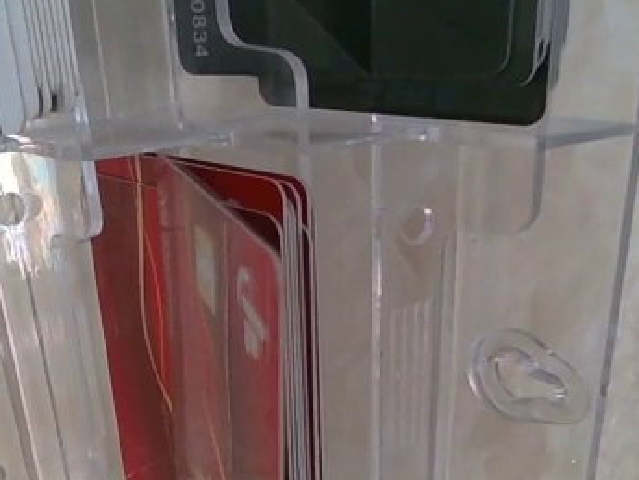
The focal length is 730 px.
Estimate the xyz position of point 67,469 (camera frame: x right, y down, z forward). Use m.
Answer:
(-0.063, 0.058, 0.175)

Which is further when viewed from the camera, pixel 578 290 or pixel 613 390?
pixel 613 390

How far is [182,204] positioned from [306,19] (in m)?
0.033

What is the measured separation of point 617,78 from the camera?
0.904ft

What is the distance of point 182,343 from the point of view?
4.93 inches

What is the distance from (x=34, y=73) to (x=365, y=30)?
4.6cm

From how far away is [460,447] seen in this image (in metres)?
0.273

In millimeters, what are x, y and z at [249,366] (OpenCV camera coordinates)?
(-11, 20, 113)

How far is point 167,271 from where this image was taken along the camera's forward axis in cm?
12.3

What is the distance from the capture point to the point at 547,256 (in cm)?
27.6

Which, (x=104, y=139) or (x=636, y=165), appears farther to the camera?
(x=636, y=165)

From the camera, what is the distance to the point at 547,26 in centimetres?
9.4

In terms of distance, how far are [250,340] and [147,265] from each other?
28 mm

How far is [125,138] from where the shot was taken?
115 mm

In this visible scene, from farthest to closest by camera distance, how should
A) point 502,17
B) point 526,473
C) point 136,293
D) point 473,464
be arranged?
point 526,473 → point 473,464 → point 136,293 → point 502,17

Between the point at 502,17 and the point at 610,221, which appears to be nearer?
the point at 502,17

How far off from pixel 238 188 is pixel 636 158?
233mm

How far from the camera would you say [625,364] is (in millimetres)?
331

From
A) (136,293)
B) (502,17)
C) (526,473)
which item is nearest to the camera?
(502,17)

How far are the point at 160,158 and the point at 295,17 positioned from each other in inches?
1.18

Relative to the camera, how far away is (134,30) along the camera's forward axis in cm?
11.6

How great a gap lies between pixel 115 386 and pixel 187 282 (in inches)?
1.62

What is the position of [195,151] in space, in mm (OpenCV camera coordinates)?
(-20, -14, 118)
